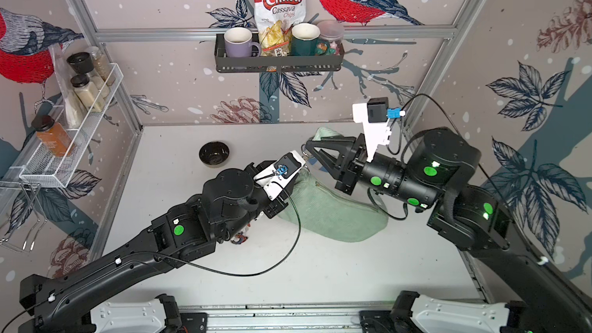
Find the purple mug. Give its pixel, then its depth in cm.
(238, 42), 81.6 cm
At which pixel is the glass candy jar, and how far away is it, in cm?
(332, 30), 85.9 cm
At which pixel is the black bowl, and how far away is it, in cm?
(210, 152), 107.6 cm
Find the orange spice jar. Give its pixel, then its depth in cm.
(51, 133), 66.3 cm
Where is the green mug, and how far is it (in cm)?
(306, 40), 80.9 cm
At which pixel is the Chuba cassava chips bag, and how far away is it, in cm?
(277, 9), 80.8 cm
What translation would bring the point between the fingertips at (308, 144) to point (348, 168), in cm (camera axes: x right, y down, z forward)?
5.8, 3.8, -4.1
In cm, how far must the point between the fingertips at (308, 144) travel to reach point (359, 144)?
8.6
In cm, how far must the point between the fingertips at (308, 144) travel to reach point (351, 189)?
10.9
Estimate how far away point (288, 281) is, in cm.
82.8
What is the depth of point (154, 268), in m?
0.411
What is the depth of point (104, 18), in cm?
92.1
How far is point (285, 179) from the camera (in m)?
0.458
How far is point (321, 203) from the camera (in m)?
0.618
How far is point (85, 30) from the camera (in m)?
0.912
